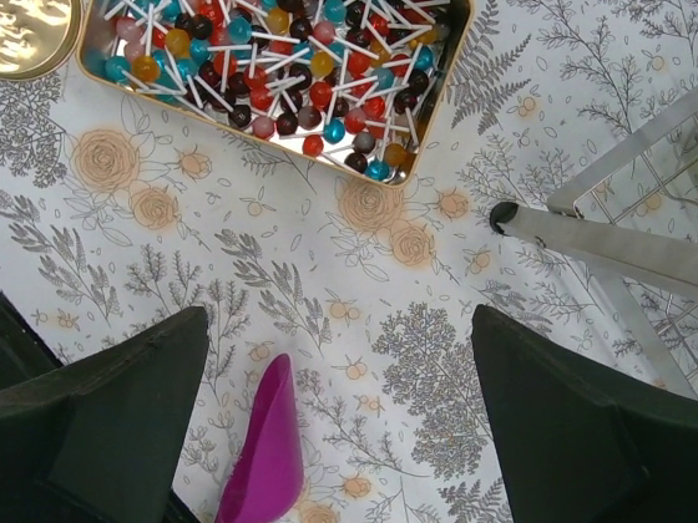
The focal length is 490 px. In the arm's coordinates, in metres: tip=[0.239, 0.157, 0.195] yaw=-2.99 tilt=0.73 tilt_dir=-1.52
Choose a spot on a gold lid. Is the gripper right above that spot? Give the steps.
Gold lid: at (13, 0)
Going straight down, the gripper lands at: (317, 243)
Gap right in the picture ≈ -0.175 m
Gap up in the picture ≈ 0.143 m
Picture right, in the arm's axes = (cos(yaw), sin(yaw)) = (cos(-2.99), sin(-2.99)) = (-0.989, -0.151)
Picture up, in the arm's axes = (-sin(yaw), cos(yaw)) = (0.151, -0.989)
Move = gap right × picture right + gap up × picture up = -0.175 × (-0.989, -0.151) + 0.143 × (0.151, -0.989) = (0.195, -0.115) m
New position = tip + move = (0.239, 0.157) + (0.195, -0.115) = (0.434, 0.042) m
Distance to move = √(0.195² + (-0.115)²) = 0.226 m
Lined up (within 0.02 m)? 0.226 ≥ 0.02, so no
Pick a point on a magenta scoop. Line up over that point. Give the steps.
Magenta scoop: at (264, 485)
Going straight down, the gripper lands at: (317, 243)
Gap right in the picture ≈ -0.035 m
Gap up in the picture ≈ -0.141 m
Picture right, in the arm's axes = (cos(yaw), sin(yaw)) = (cos(-2.99), sin(-2.99)) = (-0.989, -0.151)
Picture up, in the arm's axes = (-sin(yaw), cos(yaw)) = (0.151, -0.989)
Move = gap right × picture right + gap up × picture up = -0.035 × (-0.989, -0.151) + (-0.141) × (0.151, -0.989) = (0.013, 0.145) m
New position = tip + move = (0.239, 0.157) + (0.013, 0.145) = (0.252, 0.302) m
Distance to move = √(0.013² + 0.145²) = 0.146 m
Lined up to begin with (within 0.02 m)? 0.146 ≥ 0.02, so no
